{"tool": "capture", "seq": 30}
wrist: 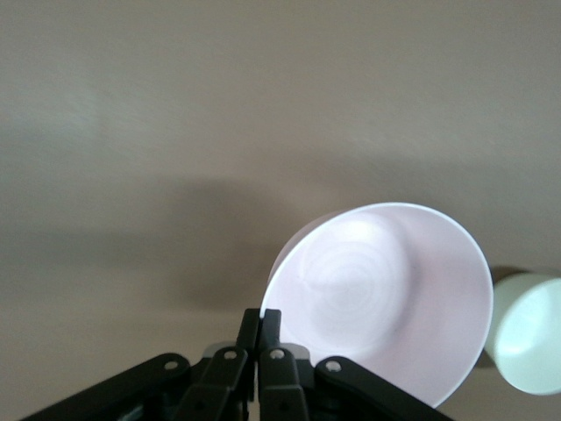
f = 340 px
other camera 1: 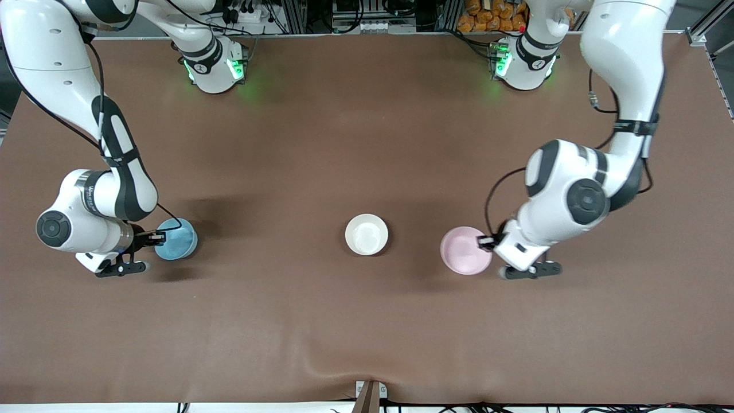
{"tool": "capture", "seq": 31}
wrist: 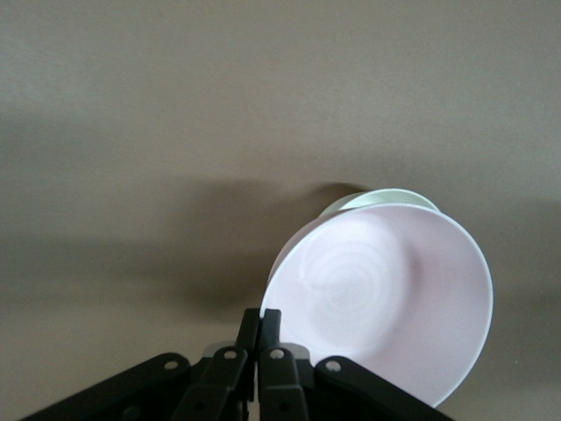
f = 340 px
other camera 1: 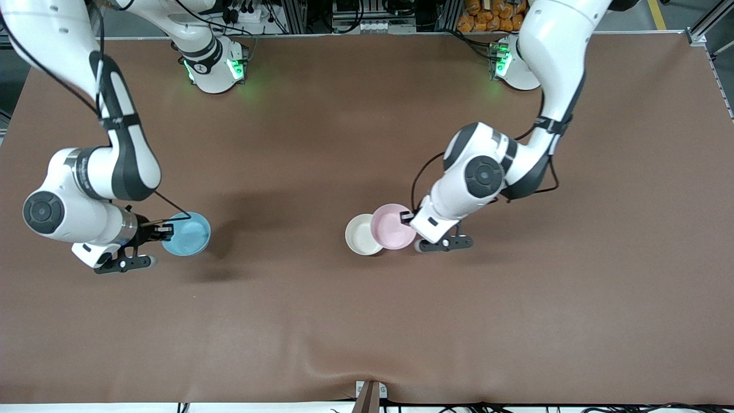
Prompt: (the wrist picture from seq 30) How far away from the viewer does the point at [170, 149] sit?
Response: About 283 mm.

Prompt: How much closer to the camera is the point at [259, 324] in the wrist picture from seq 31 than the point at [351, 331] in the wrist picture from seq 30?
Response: 55 mm.

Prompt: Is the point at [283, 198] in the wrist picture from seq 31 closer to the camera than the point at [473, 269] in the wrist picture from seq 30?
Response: Nope.

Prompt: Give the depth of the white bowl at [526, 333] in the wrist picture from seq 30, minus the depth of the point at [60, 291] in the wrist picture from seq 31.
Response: 70 mm.

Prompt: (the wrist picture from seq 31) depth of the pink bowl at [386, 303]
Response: About 201 mm.

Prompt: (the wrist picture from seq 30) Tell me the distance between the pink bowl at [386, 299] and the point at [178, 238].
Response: About 183 mm.

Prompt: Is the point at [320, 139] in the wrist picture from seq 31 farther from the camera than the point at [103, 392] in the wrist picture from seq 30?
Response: Yep.

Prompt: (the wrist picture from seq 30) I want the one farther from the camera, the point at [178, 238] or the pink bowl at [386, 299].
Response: The point at [178, 238].

